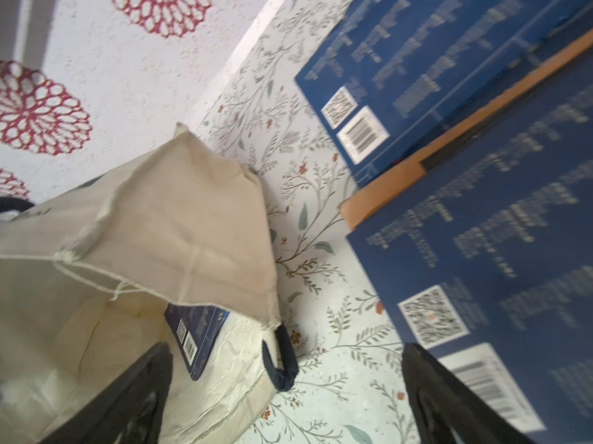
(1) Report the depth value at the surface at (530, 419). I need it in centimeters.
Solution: 11.2 centimeters.
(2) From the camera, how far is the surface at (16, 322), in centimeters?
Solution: 24.7 centimeters.
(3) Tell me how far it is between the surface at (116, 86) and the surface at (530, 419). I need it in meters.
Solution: 0.699 meters.
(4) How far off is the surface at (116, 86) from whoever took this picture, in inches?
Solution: 19.5 inches.
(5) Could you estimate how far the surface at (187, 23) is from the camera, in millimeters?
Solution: 446 millimeters.
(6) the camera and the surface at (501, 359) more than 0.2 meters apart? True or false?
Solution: False.
